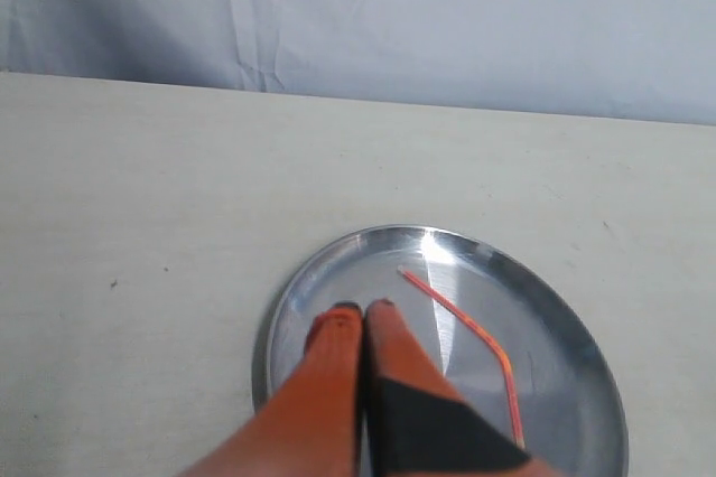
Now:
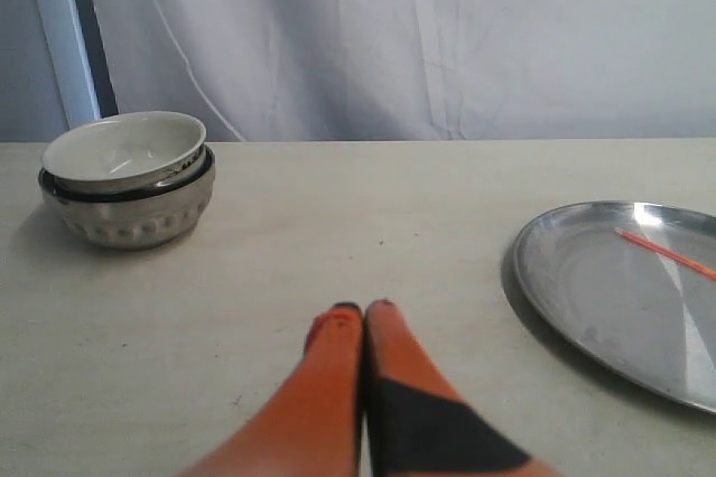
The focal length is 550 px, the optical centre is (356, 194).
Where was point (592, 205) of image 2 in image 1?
[386, 229]
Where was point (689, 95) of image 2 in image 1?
[527, 63]
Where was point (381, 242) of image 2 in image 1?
[117, 281]
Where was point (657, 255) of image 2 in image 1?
[433, 305]
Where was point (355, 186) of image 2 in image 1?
[108, 171]
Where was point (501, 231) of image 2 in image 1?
[277, 260]
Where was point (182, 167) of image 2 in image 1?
out of view
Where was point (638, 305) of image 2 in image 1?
hidden
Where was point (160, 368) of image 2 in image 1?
out of view
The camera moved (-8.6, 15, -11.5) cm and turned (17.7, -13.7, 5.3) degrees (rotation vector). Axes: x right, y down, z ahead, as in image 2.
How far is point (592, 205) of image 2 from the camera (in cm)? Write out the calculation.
Same point in image 1: (386, 229)
Lens distortion: small
With the camera's turn undone = (386, 229) rotated by (-17.7, 13.7, -5.3) degrees = (543, 405)
Disparity in y = 405 - 205 = 200 px
Pixels from centre = 405 - 194 = 211 px
Depth = (focal length * move down - pixels from centre * move ahead) / disparity = (550 * 15 - 211 * (-11.5)) / 200 = (8250 - (-2426.5)) / 200 = 10676.5 / 200 = 53.4 cm
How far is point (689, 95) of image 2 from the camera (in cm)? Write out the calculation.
Same point in image 1: (527, 63)
Lens distortion: small
With the camera's turn undone = (527, 63) rotated by (-17.7, 13.7, -5.3) degrees = (672, 208)
Disparity in y = 208 - 95 = 113 px
Pixels from centre = 208 - 194 = 14 px
Depth = (focal length * move down - pixels from centre * move ahead) / disparity = (550 * 15 - 14 * (-11.5)) / 113 = (8250 - (-161)) / 113 = 8411 / 113 = 74.4 cm
